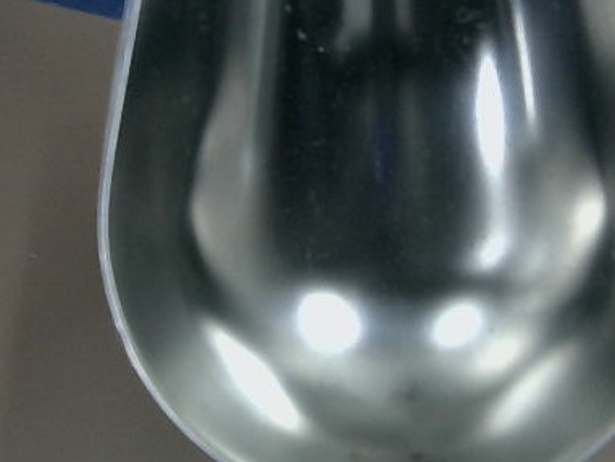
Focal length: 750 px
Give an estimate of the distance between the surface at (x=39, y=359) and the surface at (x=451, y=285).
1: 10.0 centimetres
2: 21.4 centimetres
2
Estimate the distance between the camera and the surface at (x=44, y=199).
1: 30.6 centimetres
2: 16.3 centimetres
1
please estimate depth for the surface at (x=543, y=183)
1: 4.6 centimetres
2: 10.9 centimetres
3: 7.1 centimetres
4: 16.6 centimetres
4
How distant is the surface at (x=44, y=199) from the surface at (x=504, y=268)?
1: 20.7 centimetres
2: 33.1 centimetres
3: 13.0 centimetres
1
